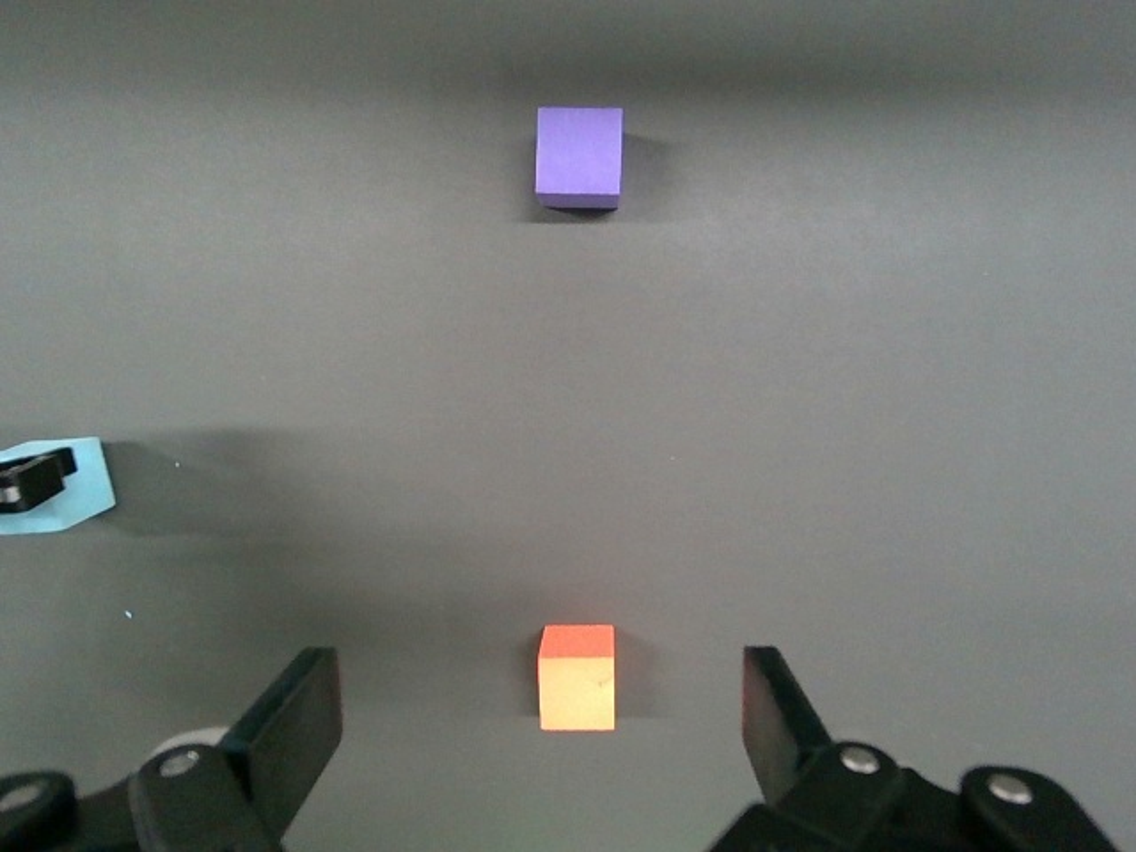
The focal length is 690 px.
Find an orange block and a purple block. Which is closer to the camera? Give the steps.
Orange block: pixel (579, 675), depth ≈ 55.0 cm
Purple block: pixel (583, 155), depth ≈ 49.5 cm
Depths: 49.5 < 55.0
Answer: purple block
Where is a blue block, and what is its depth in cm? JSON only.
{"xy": [68, 496], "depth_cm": 54.7}
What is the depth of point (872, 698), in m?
0.598
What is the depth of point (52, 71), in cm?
55.9
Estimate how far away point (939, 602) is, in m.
0.583
